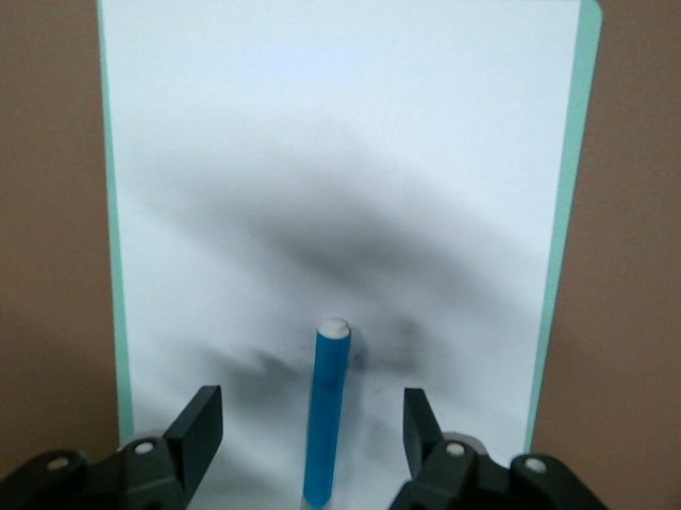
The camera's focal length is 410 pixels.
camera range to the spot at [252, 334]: 8.3 inches
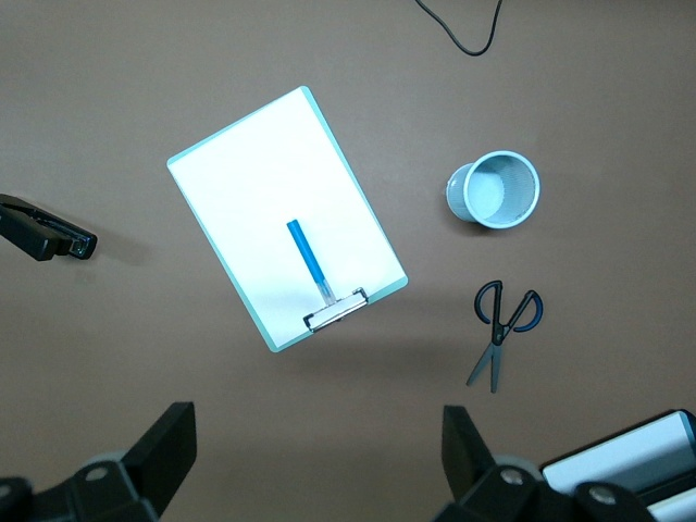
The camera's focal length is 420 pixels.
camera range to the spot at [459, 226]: 23.2 inches
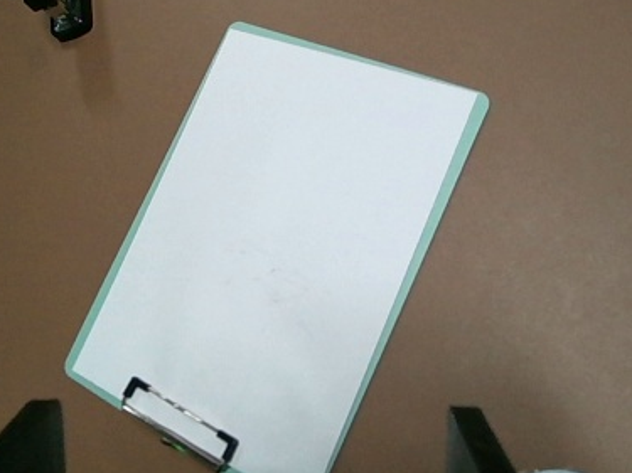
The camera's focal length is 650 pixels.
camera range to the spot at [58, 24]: 22.4 inches
